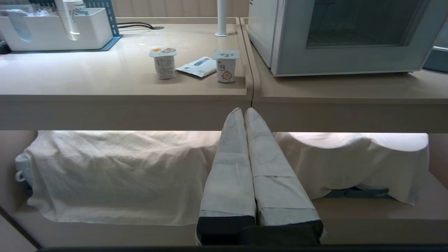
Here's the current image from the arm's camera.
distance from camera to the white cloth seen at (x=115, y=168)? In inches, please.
Around 31.0 inches.
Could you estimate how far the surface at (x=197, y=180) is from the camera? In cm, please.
77.1 centimetres.
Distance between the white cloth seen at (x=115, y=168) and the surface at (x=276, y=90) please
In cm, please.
roughly 60.6 centimetres
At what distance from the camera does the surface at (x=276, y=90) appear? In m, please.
I'd say 0.512 metres.
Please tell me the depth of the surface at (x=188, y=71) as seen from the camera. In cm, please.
That's 57.6 centimetres.
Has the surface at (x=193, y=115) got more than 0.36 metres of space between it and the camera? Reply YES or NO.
YES
